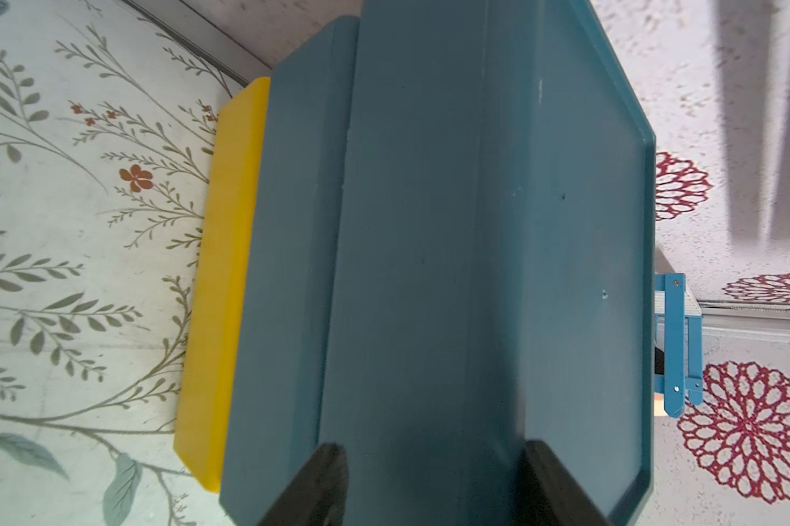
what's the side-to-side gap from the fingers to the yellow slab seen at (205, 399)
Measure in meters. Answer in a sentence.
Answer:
The horizontal offset in the image from the tool tip to the yellow slab seen at (205, 399) is 0.117 m left.
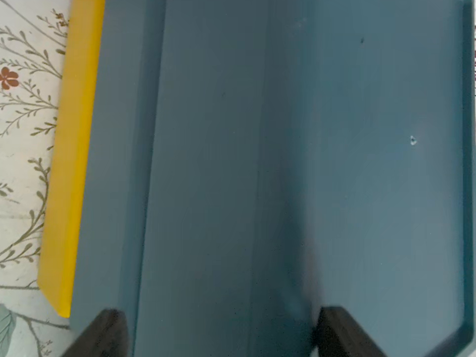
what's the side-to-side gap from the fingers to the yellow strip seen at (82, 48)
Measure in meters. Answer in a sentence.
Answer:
The horizontal offset in the image from the tool tip to the yellow strip seen at (82, 48) is 0.092 m left.
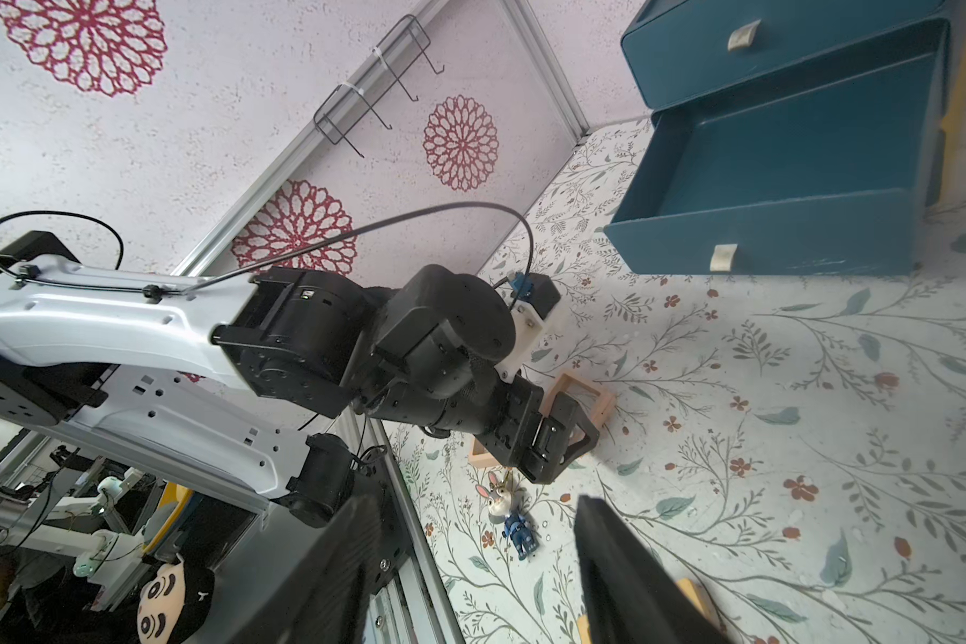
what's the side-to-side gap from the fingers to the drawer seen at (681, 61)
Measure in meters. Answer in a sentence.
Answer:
The horizontal offset in the image from the tool tip to the drawer seen at (681, 61) is 0.175 m right.
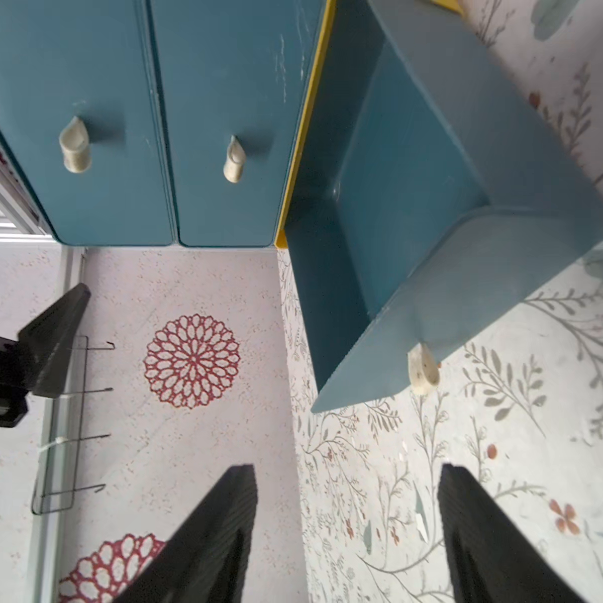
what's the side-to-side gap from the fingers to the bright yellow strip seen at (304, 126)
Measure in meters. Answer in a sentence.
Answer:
The horizontal offset in the image from the tool tip to the bright yellow strip seen at (304, 126) is 0.027 m left.
